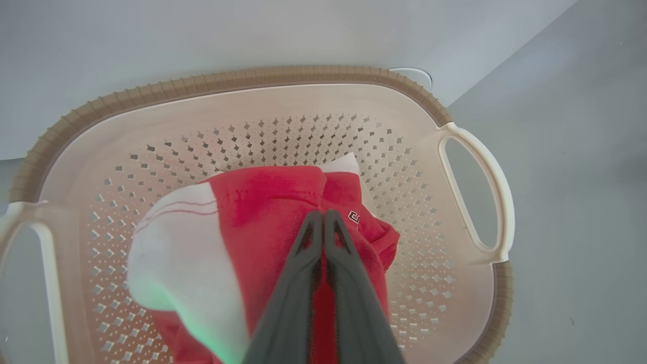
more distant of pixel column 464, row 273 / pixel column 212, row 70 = pixel column 464, row 273
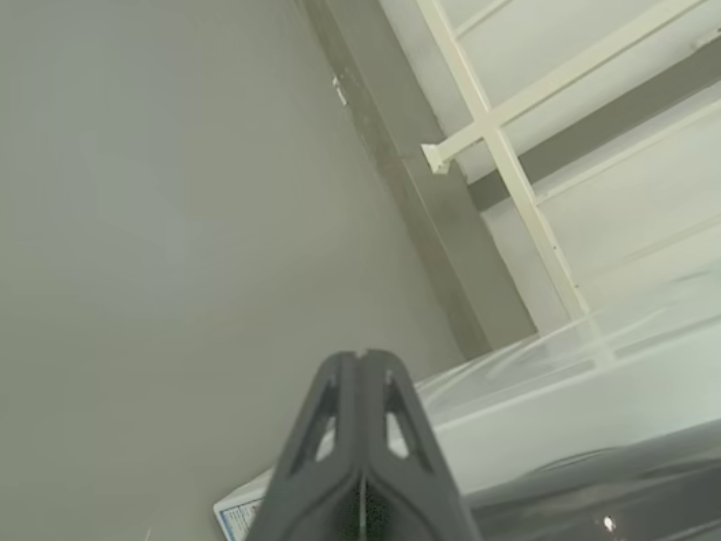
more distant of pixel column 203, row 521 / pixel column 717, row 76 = pixel column 717, row 76
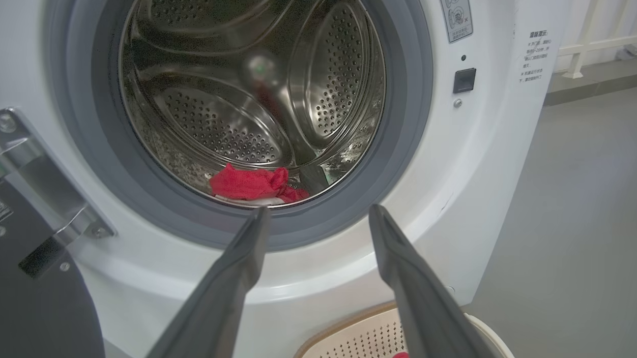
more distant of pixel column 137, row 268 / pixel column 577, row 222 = pixel column 577, row 222
